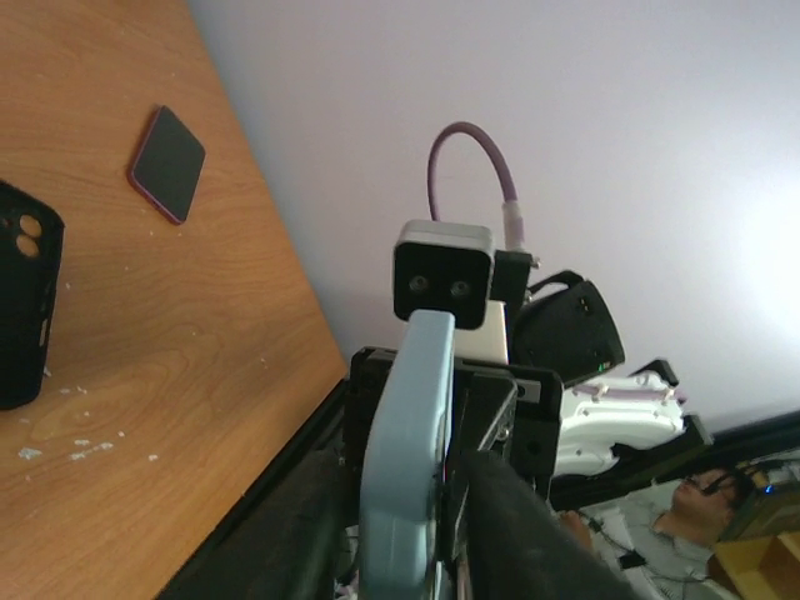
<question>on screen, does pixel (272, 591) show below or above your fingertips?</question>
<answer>below</answer>
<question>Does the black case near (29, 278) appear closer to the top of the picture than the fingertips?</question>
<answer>yes</answer>
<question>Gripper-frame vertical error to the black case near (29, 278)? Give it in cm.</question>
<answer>down by 4.8 cm</answer>
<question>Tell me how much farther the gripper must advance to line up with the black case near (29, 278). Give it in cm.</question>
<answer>22.2 cm</answer>
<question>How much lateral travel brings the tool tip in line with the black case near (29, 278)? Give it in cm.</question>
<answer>left by 24.6 cm</answer>
